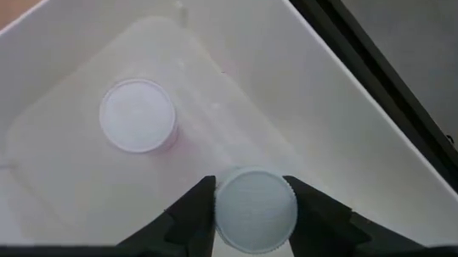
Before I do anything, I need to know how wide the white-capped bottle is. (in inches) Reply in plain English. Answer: Approximately 1.0 in.
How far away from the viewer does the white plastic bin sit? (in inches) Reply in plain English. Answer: It's roughly 3.7 in from the lens.
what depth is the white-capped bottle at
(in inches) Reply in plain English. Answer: 3.3 in from the camera.
